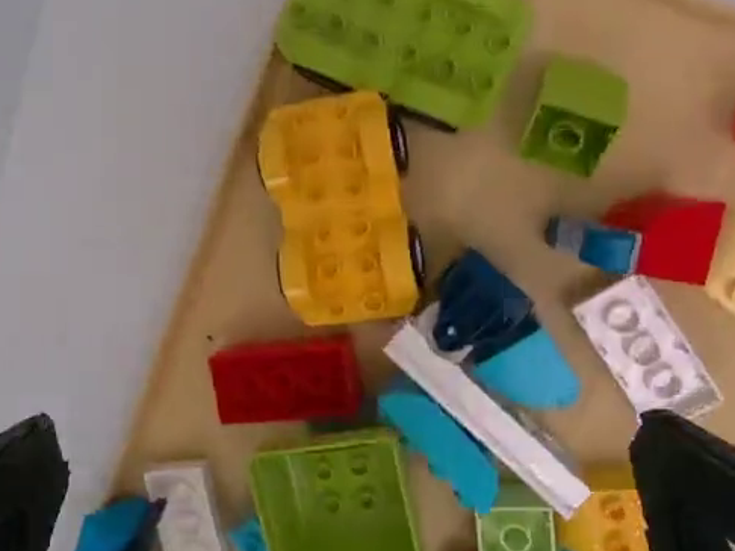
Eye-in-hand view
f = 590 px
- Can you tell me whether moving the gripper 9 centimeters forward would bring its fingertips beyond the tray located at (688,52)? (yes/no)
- No.
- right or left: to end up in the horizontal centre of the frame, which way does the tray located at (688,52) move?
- Left.
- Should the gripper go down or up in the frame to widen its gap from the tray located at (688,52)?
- Down.
